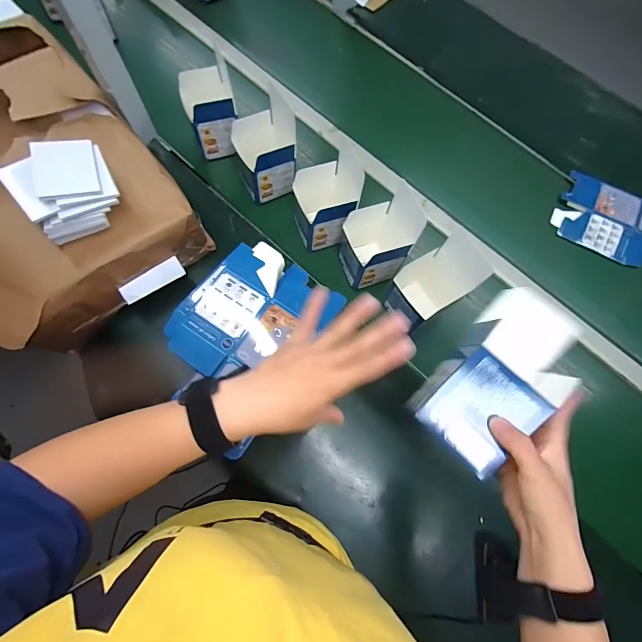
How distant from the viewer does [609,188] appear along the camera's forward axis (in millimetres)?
693

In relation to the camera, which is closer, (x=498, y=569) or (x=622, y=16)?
(x=498, y=569)

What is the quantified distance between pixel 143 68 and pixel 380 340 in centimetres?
82.4

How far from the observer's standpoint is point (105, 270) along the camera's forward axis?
511mm

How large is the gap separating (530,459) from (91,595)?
312mm

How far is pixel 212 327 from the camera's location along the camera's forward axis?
0.45m

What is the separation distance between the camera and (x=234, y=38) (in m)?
0.83

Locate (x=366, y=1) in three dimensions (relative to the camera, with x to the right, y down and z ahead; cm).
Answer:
(10.4, -73.3, 80.7)

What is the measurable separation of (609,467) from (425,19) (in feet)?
3.32

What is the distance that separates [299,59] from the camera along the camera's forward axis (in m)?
0.83

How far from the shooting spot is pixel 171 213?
533 millimetres

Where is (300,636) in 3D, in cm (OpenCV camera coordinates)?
(-1.1, 17.1, 19.1)

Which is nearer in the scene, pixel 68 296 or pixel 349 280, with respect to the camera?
pixel 68 296

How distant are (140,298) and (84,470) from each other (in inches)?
13.07

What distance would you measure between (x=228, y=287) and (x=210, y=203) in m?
0.27

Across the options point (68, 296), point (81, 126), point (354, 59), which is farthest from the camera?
point (354, 59)

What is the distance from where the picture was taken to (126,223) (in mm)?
534

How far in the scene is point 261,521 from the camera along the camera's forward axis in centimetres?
35.5

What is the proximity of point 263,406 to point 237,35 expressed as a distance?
92.9 cm

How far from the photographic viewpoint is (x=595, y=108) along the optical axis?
0.80m

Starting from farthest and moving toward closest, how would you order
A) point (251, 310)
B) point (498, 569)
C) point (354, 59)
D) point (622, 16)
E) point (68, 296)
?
point (622, 16), point (354, 59), point (68, 296), point (251, 310), point (498, 569)

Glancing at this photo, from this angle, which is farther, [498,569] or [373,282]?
[373,282]

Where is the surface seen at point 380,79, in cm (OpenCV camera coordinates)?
(13.4, -54.7, 79.7)
